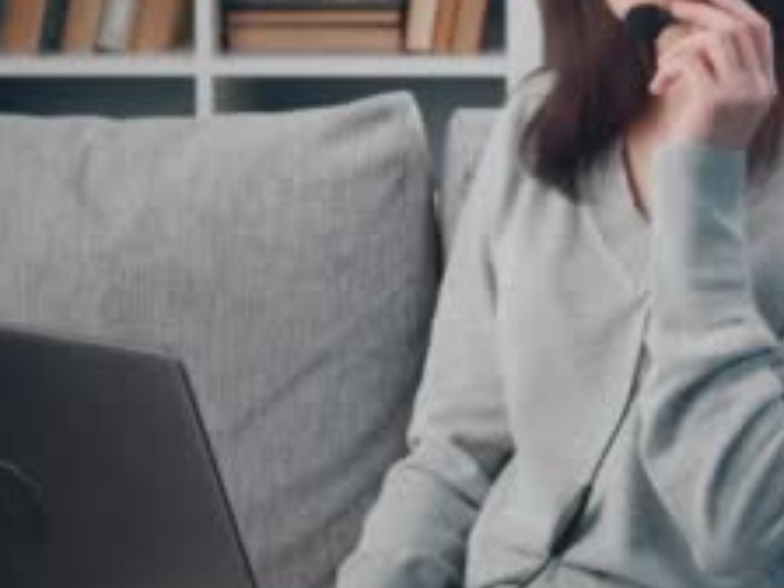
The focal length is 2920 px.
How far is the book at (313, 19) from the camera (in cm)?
378.9
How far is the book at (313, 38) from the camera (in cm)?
378.9
